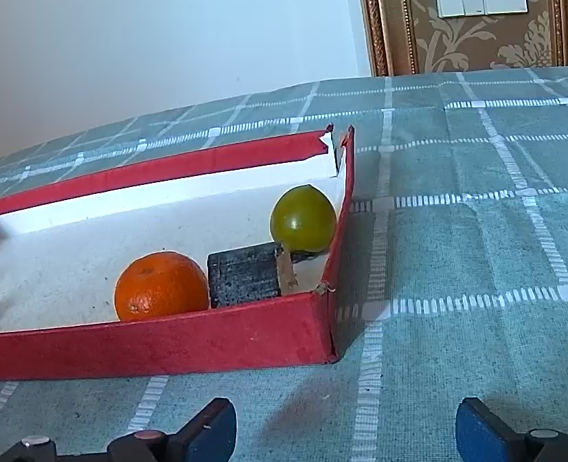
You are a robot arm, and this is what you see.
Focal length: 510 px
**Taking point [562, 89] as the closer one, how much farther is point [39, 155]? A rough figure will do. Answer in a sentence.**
The distance from the camera to point [39, 155] exceeds that to point [562, 89] by 22 centimetres.

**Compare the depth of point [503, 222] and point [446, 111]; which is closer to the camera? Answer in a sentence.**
In the comparison between point [503, 222] and point [446, 111], the closer to the camera is point [503, 222].

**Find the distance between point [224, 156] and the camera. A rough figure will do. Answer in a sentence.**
The picture puts point [224, 156] at a depth of 37 centimetres.

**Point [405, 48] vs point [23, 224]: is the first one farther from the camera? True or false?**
True.

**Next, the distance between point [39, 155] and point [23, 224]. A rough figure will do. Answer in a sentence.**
The distance from point [39, 155] to point [23, 224] is 36 centimetres.

